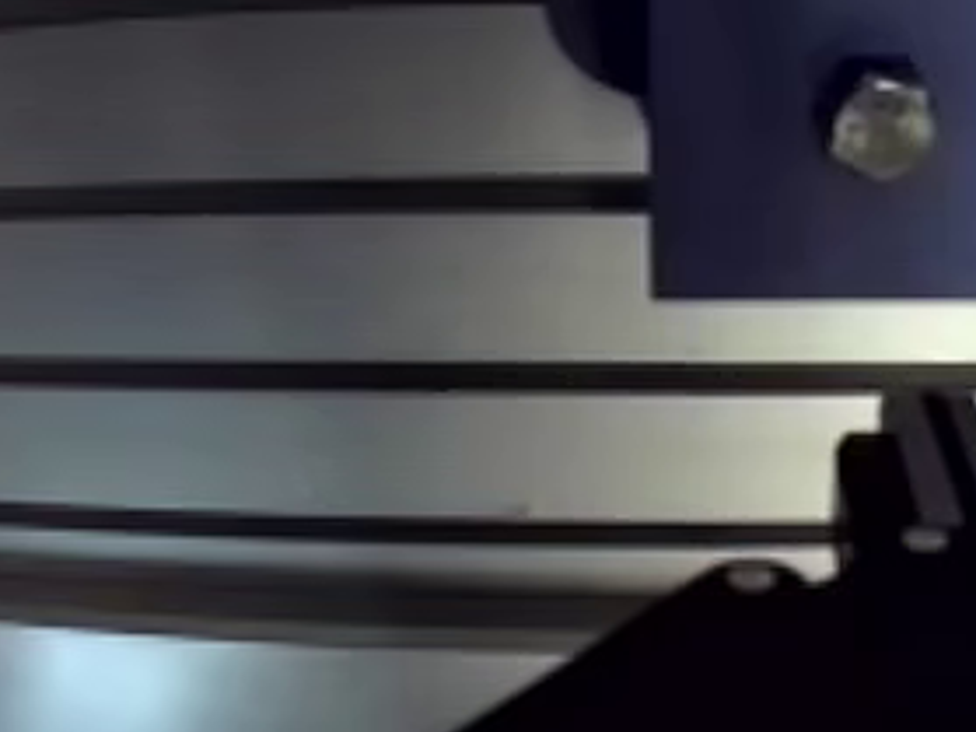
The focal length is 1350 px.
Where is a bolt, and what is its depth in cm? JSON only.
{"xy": [883, 124], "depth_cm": 21.3}
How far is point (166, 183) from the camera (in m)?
0.307
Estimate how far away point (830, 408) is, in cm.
33.7
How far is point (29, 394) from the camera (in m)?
0.333
